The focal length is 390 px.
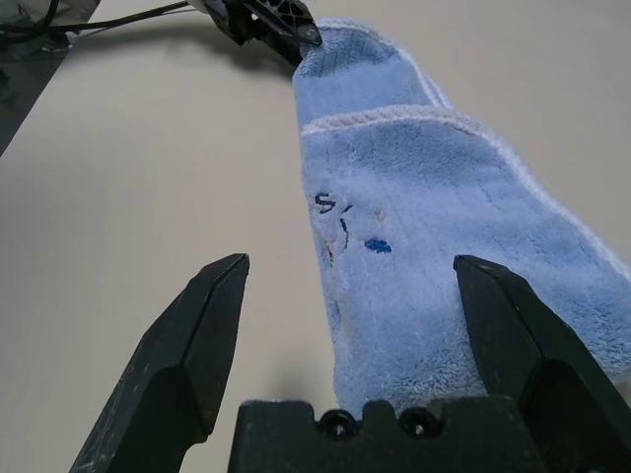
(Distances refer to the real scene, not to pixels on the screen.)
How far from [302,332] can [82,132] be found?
0.192 m

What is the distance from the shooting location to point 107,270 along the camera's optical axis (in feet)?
0.541

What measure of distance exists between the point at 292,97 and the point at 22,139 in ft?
0.554

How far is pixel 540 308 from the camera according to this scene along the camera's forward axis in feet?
0.284

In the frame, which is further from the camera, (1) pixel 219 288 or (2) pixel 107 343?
(2) pixel 107 343

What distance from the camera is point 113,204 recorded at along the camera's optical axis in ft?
0.632

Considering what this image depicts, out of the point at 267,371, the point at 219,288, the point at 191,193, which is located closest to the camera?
the point at 219,288

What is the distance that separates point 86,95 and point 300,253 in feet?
0.677

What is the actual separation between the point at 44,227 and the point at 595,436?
0.213 m

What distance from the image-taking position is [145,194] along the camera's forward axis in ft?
0.648

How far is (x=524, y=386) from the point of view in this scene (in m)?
0.080

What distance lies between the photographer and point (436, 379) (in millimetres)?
110

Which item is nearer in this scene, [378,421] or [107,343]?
[378,421]

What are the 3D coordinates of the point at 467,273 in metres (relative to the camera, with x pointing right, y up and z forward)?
(0.045, -0.010, 0.112)

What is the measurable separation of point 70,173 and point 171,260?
91 mm

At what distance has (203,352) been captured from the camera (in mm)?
83

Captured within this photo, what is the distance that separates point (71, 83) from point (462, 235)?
0.288 meters

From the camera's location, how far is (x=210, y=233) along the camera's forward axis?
18.0cm

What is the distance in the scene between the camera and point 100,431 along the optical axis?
6.2cm

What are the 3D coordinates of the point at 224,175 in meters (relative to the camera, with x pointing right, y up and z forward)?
(-0.047, 0.033, 0.208)

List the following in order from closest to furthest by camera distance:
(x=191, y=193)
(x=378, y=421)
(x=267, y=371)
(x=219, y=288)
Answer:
(x=378, y=421)
(x=219, y=288)
(x=267, y=371)
(x=191, y=193)

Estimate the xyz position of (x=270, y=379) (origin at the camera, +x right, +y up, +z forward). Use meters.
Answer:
(-0.014, -0.049, 0.134)

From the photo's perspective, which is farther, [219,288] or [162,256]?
[162,256]
